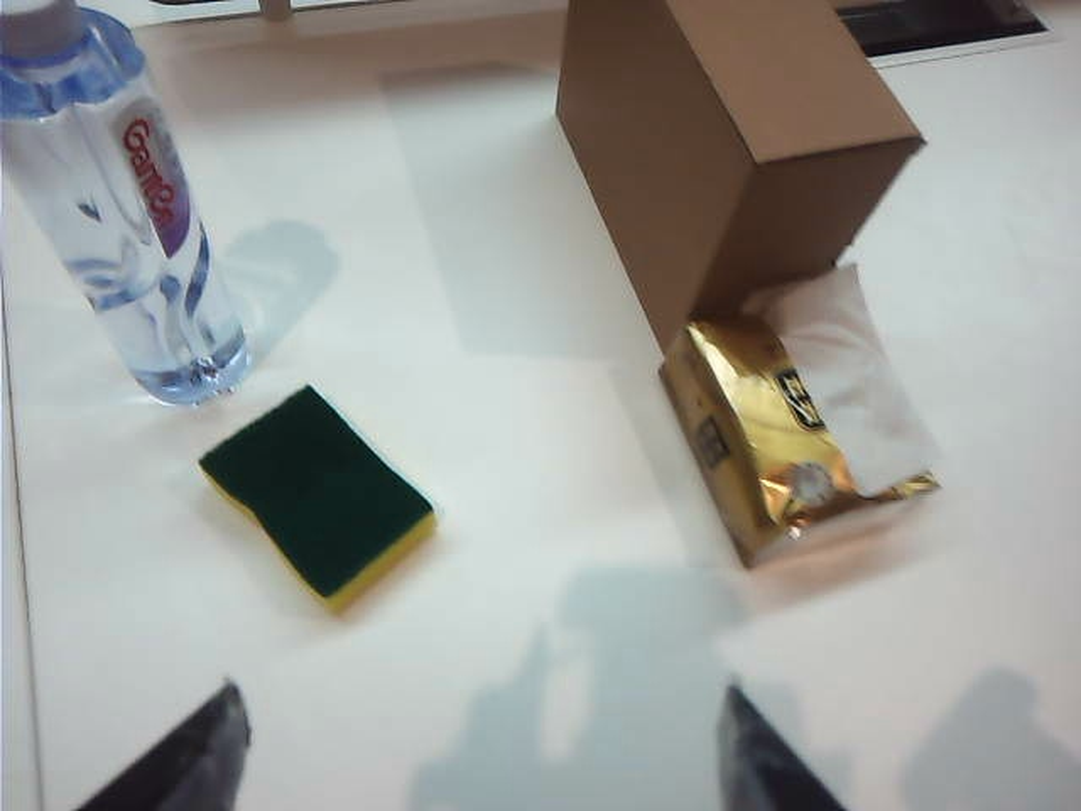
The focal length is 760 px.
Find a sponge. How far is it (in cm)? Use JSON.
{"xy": [320, 494], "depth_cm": 39.2}
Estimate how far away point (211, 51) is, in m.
0.572
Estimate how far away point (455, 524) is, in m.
0.422
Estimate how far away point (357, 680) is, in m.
0.378
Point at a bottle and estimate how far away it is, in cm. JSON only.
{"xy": [122, 203], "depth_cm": 30.4}
